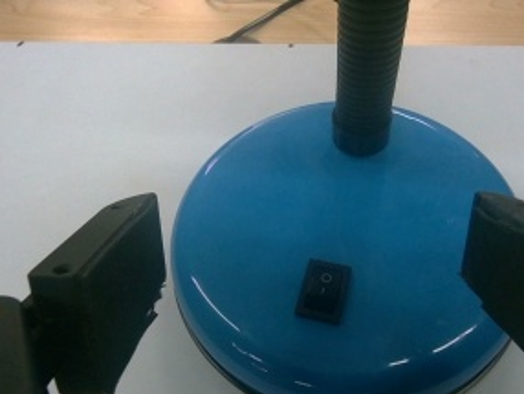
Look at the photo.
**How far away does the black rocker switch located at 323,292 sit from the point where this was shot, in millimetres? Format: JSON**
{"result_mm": 134}

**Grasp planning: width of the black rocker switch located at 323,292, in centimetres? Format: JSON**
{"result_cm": 1.5}

